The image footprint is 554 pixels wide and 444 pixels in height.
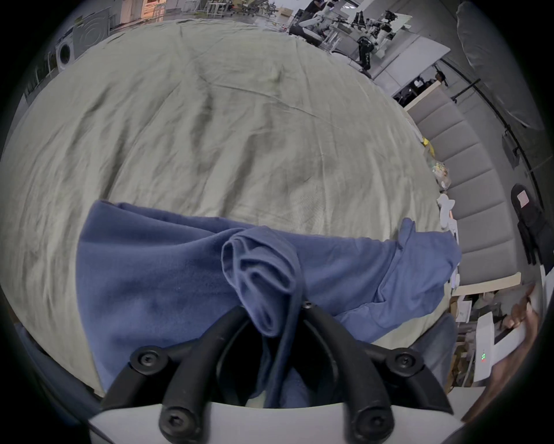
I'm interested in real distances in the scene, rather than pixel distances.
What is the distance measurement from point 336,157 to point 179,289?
0.747 ft

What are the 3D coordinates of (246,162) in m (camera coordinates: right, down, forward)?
(-0.029, -0.057, 0.147)

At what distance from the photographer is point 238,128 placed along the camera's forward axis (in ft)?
0.51

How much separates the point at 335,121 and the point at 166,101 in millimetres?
254

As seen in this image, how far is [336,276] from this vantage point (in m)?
0.14

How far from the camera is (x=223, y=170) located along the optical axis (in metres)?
0.14

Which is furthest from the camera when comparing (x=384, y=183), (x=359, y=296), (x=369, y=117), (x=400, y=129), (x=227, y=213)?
(x=400, y=129)

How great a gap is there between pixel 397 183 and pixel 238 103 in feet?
1.04

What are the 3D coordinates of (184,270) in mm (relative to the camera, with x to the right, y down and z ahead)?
(-65, 33, 100)

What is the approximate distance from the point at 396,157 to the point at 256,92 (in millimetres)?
347

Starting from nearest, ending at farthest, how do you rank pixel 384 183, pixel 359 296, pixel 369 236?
pixel 359 296
pixel 369 236
pixel 384 183

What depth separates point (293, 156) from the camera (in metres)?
0.17

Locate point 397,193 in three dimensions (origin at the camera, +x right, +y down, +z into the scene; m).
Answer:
(0.230, -0.055, 0.257)

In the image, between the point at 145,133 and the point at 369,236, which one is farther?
the point at 369,236

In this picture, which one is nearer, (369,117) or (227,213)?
(227,213)

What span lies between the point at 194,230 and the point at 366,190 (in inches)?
8.66

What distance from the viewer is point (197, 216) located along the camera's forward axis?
11.8 cm

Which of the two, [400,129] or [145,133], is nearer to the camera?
[145,133]

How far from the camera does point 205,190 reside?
0.13m

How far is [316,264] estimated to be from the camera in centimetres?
14.3

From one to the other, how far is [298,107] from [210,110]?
0.13 metres

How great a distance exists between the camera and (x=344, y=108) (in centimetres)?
27.1

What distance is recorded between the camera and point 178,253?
9.9 centimetres
